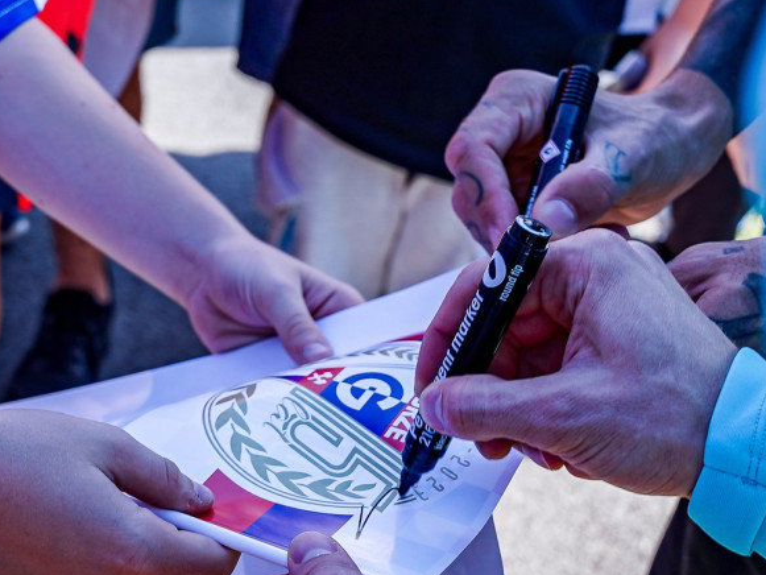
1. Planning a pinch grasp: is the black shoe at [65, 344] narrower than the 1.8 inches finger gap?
no
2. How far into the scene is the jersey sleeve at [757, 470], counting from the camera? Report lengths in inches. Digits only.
25.5
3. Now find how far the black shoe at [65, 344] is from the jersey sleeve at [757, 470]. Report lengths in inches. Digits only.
41.0
